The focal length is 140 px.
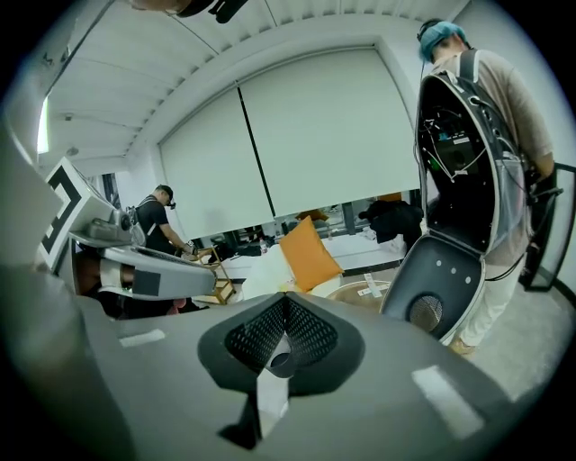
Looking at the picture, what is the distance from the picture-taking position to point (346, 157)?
3.986ft

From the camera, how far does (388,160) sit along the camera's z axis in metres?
1.115

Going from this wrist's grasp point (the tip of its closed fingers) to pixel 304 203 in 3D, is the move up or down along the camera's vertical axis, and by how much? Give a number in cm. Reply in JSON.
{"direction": "up", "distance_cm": 32.0}

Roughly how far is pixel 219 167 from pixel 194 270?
1806mm

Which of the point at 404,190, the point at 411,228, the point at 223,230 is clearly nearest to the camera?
the point at 411,228

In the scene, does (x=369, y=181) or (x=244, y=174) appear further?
(x=244, y=174)

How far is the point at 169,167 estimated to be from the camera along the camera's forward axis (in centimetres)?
176.3

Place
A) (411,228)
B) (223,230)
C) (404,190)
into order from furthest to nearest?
(223,230), (404,190), (411,228)

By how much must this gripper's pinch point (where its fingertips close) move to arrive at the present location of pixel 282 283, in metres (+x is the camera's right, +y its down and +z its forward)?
(-0.025, 0.495, 1.178)

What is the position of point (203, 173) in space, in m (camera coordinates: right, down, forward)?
(-1.113, -0.739, 1.637)

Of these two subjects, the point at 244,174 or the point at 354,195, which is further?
the point at 244,174

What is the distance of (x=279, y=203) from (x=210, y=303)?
1.551 m

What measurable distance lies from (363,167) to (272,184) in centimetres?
98.1

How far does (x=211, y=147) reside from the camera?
4.895 feet

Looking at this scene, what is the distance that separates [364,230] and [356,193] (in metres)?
0.426

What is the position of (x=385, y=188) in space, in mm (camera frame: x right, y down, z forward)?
(1044, -404, 1210)

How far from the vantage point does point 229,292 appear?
5.156ft

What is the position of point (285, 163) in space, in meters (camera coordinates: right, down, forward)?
(0.004, -0.682, 1.378)

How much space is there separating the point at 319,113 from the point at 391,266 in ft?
5.888

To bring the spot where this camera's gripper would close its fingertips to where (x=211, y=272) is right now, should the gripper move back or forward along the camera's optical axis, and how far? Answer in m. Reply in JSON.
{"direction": "forward", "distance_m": 0.037}

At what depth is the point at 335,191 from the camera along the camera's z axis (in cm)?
135.1

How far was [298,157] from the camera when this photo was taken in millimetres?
1327

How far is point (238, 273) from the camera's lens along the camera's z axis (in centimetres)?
178.2

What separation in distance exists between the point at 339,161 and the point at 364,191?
1.316ft

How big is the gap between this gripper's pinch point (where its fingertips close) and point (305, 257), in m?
0.992

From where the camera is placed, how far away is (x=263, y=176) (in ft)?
4.852
